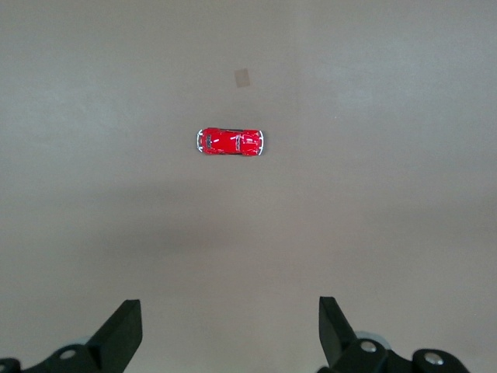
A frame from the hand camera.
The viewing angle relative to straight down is 12 degrees.
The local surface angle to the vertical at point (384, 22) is 90 degrees.
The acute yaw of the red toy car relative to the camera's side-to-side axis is 2 degrees.
